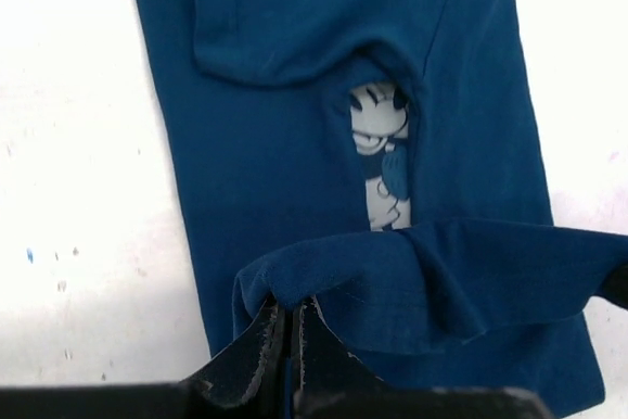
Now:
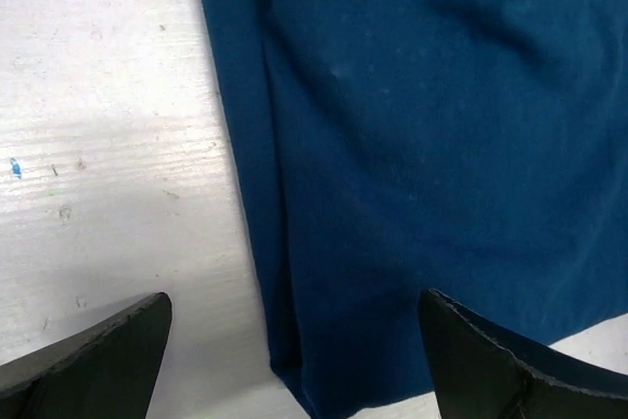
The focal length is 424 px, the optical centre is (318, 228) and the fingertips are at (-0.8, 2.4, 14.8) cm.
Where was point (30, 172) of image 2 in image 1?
[40, 256]
